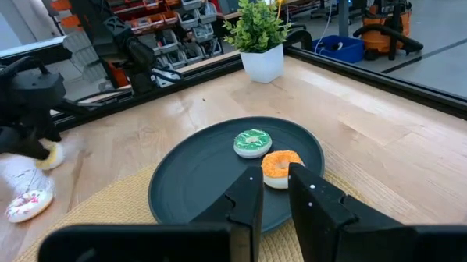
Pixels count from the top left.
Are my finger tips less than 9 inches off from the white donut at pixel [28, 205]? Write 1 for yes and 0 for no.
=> 0
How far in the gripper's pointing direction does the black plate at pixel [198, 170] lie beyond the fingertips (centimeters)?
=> 18.3 centimeters
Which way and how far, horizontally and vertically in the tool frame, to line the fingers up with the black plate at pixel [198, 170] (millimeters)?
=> left: 76 millimeters / down: 104 millimeters
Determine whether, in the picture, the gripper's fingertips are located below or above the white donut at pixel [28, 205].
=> above
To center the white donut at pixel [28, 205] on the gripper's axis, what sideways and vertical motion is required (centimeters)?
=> left: 28.7 centimeters / down: 14.2 centimeters
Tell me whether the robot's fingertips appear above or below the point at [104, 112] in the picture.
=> below
